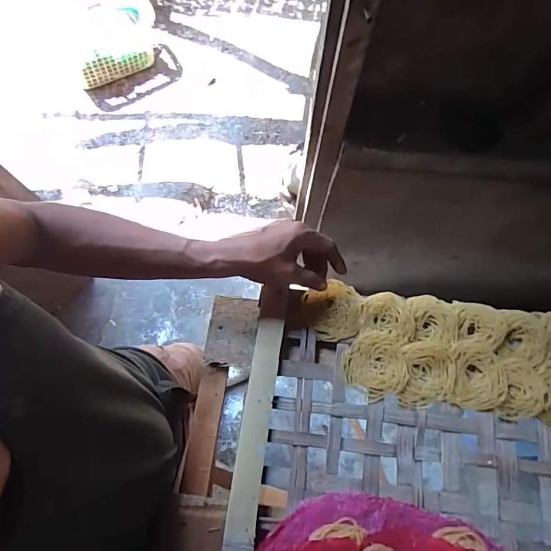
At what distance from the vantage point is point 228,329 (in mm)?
494

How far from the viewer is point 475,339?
0.469 meters

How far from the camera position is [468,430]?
0.449 m

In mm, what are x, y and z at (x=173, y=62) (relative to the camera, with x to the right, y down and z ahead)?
(-440, -916, 1707)

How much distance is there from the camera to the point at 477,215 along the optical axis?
86.5 centimetres

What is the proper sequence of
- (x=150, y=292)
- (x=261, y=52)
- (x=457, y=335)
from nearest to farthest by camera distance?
(x=457, y=335)
(x=150, y=292)
(x=261, y=52)

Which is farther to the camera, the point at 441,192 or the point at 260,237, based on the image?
the point at 441,192

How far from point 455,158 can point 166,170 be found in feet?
3.814

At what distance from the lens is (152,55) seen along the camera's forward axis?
1582mm

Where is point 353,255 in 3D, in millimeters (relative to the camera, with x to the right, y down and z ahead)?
(208, -54, 1055)

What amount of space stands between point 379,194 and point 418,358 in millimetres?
427

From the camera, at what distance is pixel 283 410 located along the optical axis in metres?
0.450

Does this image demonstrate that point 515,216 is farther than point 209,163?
No

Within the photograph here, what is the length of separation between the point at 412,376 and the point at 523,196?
53.2cm

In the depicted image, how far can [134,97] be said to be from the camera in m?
1.629

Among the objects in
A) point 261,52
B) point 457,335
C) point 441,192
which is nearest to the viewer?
point 457,335

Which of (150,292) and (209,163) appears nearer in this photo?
(150,292)

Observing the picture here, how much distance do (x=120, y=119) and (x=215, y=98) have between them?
0.394 metres

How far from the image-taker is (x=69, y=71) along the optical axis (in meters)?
1.550

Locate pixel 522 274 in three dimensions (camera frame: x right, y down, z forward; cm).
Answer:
(67.2, -0.2, 107.8)

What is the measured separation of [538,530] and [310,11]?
6.813 feet

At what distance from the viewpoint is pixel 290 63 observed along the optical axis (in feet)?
5.800

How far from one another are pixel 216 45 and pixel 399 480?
1850 millimetres
